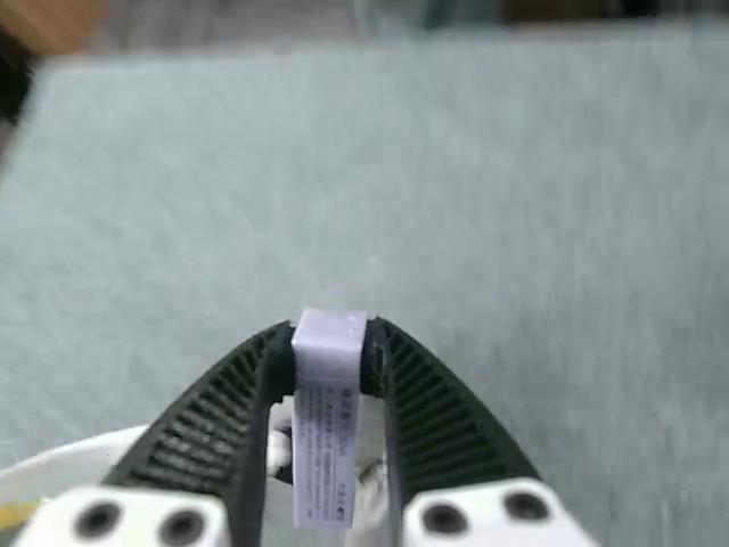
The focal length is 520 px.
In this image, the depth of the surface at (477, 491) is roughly 7.9 cm.
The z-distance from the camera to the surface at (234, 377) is 11.1 cm.
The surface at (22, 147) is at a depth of 63.2 cm.
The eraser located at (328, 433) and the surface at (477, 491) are 6.9 cm apart.
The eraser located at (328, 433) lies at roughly 14.1 cm from the camera.
